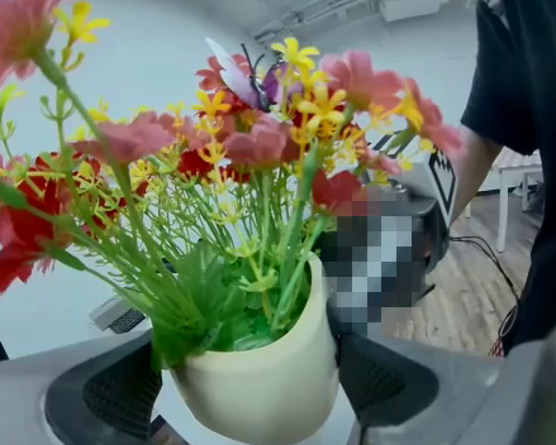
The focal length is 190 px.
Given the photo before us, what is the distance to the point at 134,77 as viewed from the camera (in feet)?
2.455

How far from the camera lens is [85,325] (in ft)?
1.721

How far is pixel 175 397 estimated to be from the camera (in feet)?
0.912

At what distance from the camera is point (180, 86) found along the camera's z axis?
1.023 metres

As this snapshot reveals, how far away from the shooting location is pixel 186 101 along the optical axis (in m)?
1.065

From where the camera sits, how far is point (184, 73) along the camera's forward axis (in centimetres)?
106.0

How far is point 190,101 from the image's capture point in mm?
1089
